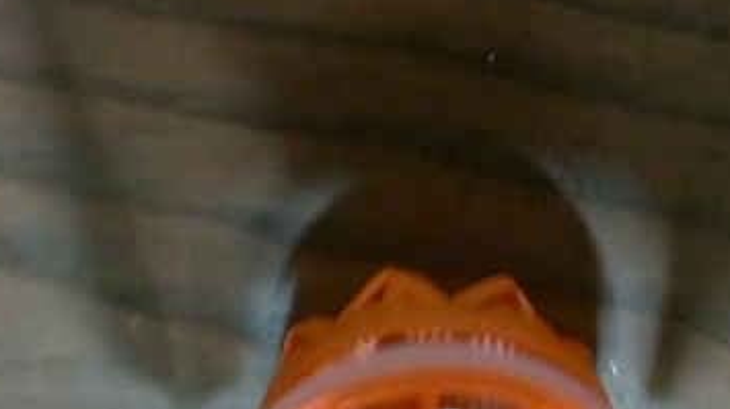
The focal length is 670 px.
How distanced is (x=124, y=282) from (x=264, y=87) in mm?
37

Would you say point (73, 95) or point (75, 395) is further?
point (75, 395)

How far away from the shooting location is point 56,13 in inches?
3.29

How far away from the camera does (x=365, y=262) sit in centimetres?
9.4

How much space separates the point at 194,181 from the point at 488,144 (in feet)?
0.13

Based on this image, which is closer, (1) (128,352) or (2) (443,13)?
(2) (443,13)

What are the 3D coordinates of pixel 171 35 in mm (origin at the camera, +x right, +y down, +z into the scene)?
(-24, -21, 84)

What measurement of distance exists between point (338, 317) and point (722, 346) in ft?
0.19

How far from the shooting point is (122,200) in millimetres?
93

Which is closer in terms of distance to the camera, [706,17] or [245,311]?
[706,17]

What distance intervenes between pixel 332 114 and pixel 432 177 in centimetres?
1.6

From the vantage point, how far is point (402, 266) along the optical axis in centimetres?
9.4

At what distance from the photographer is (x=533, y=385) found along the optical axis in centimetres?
7.3

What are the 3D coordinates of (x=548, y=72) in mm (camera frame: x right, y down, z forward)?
(23, -16, 82)

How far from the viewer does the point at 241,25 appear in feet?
0.27

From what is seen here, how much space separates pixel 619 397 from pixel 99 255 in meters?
0.08

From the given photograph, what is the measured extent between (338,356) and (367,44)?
38mm

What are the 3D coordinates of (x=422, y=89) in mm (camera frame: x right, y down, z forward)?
(7, -14, 84)

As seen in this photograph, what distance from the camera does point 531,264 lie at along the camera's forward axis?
0.09 meters

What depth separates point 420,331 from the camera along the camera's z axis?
78mm

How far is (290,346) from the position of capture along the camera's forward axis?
96mm
